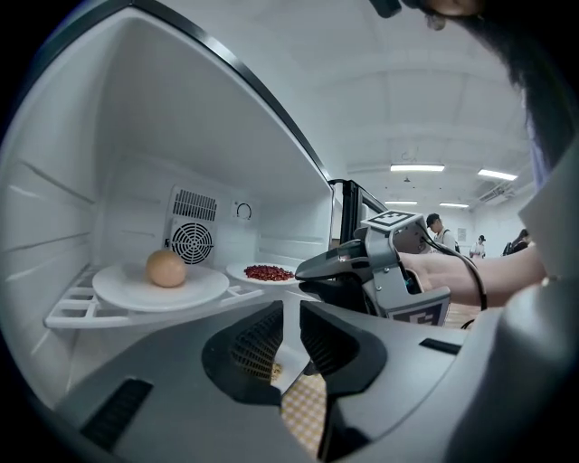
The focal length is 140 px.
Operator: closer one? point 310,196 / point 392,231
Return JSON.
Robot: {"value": "point 392,231"}
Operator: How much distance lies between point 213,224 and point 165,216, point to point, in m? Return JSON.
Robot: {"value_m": 0.10}
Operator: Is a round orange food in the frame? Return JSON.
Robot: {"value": true}
